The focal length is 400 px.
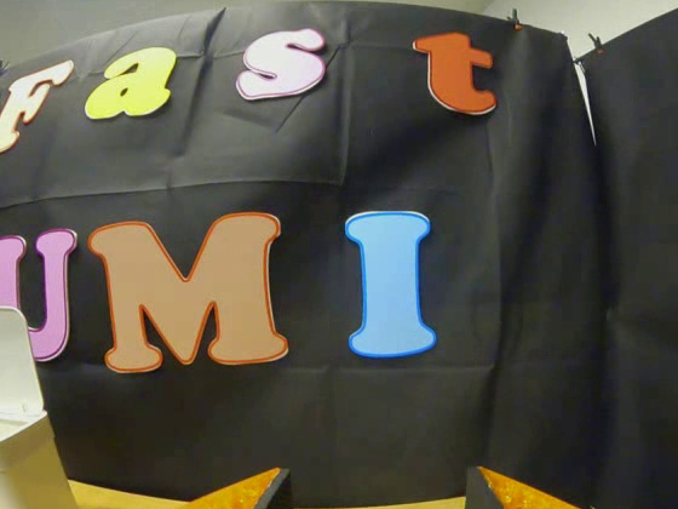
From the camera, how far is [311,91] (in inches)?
29.81

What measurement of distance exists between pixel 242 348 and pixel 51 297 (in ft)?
1.444

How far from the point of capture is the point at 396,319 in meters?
0.685

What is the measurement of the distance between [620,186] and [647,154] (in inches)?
4.23

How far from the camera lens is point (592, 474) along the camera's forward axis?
639mm

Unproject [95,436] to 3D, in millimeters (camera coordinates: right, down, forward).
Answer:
(-509, 377, 612)

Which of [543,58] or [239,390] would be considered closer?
[239,390]

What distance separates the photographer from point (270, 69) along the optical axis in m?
0.777

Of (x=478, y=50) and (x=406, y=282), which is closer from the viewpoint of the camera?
(x=406, y=282)

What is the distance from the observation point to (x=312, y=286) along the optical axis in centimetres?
68.8

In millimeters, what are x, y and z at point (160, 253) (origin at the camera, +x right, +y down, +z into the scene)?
(-324, -15, 680)

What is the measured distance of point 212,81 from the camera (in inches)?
30.45

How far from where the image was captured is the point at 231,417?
0.639 metres

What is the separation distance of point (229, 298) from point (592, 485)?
3.004ft

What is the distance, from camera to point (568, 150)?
761mm

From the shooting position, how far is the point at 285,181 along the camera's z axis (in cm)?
71.4

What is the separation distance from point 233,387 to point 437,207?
52.3cm

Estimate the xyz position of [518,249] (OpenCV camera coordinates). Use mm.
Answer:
(342, -24, 715)

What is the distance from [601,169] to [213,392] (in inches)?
37.93

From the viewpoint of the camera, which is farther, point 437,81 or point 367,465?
point 437,81

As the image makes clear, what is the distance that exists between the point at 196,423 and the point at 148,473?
0.180 meters
